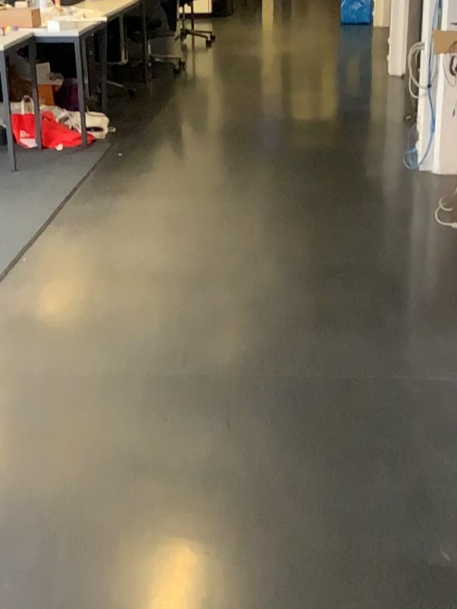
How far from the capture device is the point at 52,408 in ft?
10.8

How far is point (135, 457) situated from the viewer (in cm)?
301

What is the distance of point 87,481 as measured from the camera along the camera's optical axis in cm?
290

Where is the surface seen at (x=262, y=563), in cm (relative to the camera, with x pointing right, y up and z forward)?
(8, -63, 253)

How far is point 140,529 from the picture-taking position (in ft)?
8.77

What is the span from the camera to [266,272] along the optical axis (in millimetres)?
4373

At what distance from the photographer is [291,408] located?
10.7ft

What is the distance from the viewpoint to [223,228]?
4916mm

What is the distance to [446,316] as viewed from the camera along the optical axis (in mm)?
3923

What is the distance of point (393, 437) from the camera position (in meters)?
3.09
